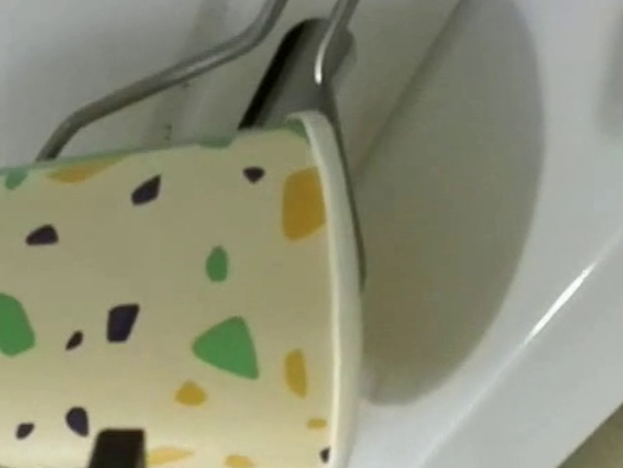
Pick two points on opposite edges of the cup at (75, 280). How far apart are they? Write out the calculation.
True size ≈ 6.5 cm
Edge pixels: (72, 159), (82, 466)
Size in the image = √((82 - 72)² + (466 - 159)²) = 307 px
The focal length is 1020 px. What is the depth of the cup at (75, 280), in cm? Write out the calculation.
Depth = focal length · true size / size in the image = 1020 · 6.5 / 307 = 21.6 cm
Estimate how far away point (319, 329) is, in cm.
20.1
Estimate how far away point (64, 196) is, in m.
0.207
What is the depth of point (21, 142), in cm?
26.1
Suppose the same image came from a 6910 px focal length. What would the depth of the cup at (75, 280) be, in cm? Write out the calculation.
Depth = focal length · true size / size in the image = 6910 · 6.5 / 307 = 146.3 cm
